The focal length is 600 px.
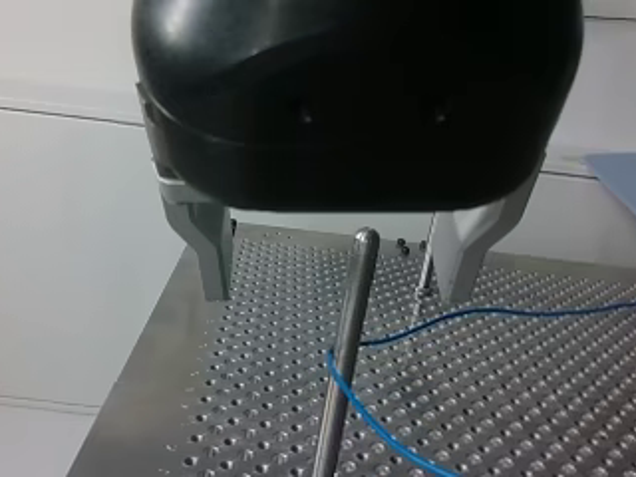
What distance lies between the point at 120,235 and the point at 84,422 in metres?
0.475

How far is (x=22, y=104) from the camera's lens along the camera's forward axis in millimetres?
1155

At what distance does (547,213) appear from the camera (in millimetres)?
1276

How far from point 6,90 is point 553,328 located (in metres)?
1.102

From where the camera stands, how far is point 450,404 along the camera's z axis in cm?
43.5

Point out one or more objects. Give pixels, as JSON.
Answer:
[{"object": "blue cable", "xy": [507, 311]}]

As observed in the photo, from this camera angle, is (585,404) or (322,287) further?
(322,287)

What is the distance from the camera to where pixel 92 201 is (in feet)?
4.009

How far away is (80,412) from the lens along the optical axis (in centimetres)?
139.2

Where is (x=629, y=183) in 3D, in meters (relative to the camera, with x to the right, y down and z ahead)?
(0.577, -0.101, 1.158)

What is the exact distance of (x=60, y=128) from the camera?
3.839ft

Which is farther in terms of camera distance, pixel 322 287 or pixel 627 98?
pixel 627 98

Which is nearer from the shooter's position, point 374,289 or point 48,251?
point 374,289

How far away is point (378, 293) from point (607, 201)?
86.0cm

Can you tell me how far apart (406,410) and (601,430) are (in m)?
0.138

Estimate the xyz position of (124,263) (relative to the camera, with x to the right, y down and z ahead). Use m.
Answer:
(-0.414, 0.053, 1.274)

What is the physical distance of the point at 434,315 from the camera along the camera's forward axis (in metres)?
0.574

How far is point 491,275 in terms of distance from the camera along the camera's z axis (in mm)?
699
